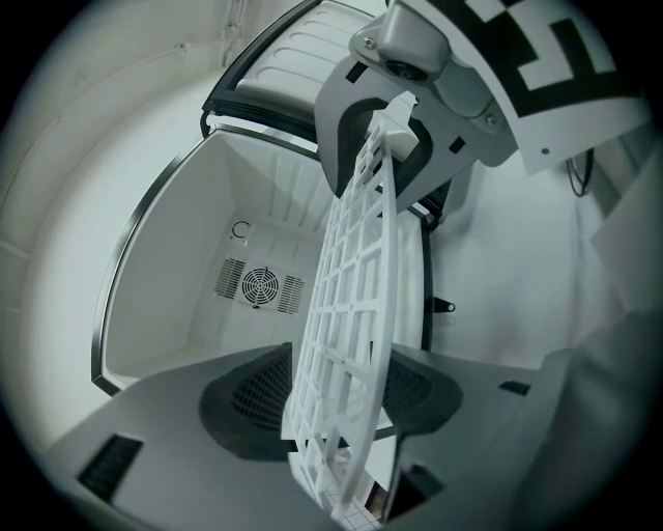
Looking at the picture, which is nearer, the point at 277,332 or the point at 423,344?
the point at 423,344

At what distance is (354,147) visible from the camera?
105mm

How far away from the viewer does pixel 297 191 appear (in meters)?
0.284

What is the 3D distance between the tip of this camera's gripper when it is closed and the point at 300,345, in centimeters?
27.6

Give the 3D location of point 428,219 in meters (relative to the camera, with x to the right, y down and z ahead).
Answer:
(0.215, -0.103, 0.310)

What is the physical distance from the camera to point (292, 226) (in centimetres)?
39.5

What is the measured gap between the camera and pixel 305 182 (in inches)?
10.29

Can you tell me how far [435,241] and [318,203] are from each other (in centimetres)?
26.2

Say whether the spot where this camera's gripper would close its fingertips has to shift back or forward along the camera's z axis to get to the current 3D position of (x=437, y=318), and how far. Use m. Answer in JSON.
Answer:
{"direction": "forward", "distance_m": 0.143}

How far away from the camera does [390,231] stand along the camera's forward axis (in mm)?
86

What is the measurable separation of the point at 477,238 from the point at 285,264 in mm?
402

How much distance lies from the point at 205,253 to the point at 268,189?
0.185 m

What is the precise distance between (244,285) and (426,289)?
37.8 cm

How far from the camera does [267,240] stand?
369mm

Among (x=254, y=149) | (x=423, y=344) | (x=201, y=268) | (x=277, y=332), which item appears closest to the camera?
(x=254, y=149)

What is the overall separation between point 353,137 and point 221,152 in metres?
0.244

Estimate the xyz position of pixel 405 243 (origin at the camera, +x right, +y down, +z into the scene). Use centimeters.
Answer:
(15.9, -4.8, 31.7)

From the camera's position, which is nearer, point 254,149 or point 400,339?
point 254,149

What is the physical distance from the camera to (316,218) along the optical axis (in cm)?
35.7

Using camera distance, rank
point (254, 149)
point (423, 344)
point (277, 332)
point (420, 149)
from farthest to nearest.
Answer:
point (277, 332)
point (423, 344)
point (254, 149)
point (420, 149)

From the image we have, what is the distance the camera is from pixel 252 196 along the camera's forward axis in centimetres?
30.4

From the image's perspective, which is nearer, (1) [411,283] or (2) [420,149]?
(2) [420,149]

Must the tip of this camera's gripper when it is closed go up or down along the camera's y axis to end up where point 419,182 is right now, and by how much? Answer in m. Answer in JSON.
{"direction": "up", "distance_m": 0.113}

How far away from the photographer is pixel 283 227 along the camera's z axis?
0.393 metres

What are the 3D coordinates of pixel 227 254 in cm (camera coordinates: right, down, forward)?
(-24.2, -2.5, 32.2)

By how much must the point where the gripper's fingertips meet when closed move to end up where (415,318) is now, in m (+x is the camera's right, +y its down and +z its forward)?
(0.140, 0.041, 0.139)

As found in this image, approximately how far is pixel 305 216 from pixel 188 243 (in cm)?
24.4
